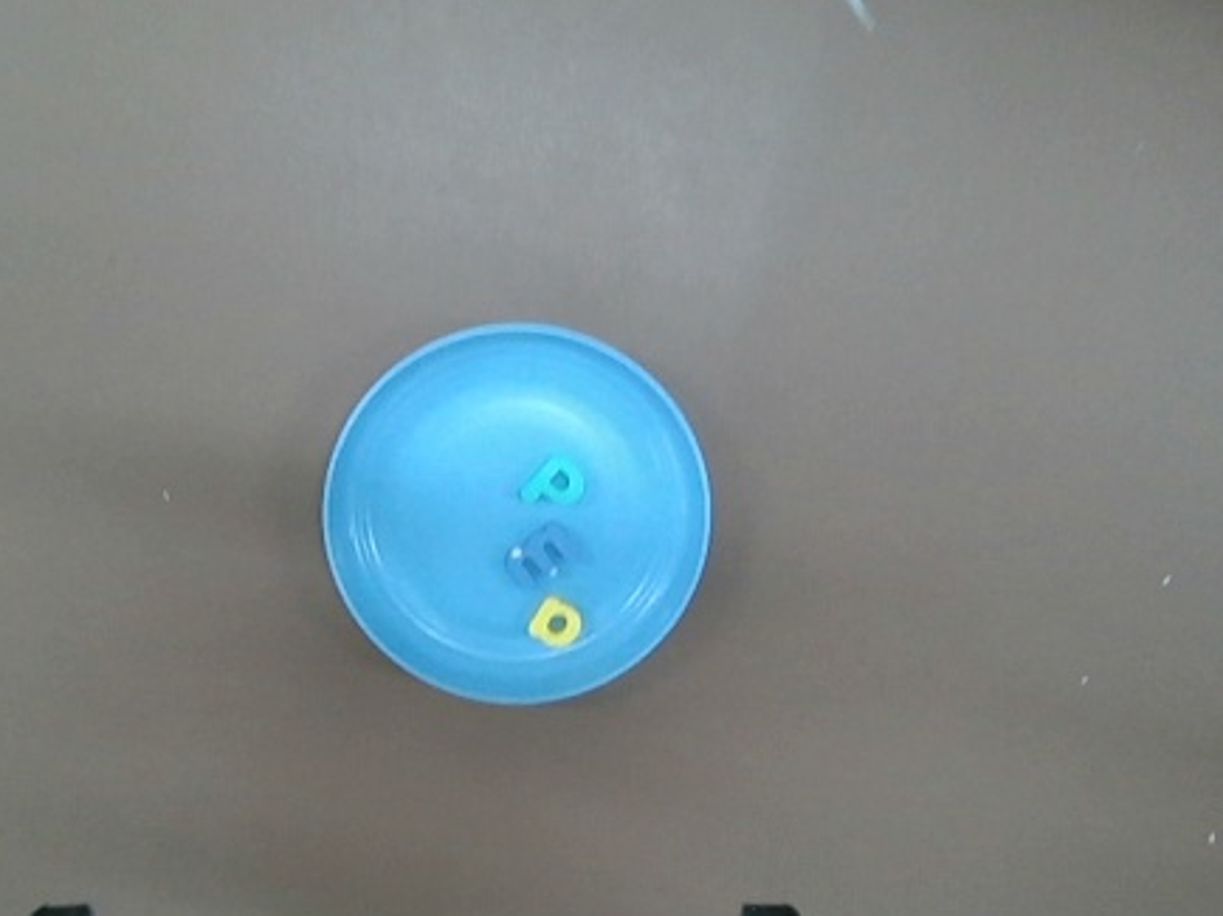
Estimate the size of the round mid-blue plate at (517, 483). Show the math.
Real size ≈ 19.6 cm
Opposite edges: (325, 514), (708, 514)
Size in the image = 708 - 325 = 383 px
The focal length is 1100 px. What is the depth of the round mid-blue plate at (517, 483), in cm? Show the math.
Depth = focal length * real size / size in the image = 1100 * 19.6 / 383 = 56.3 cm
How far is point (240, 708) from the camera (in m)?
0.606
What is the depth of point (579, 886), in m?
0.624
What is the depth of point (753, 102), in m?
0.541
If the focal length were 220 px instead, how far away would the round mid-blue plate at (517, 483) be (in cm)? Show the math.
Depth = focal length * real size / size in the image = 220 * 19.6 / 383 = 11.3 cm
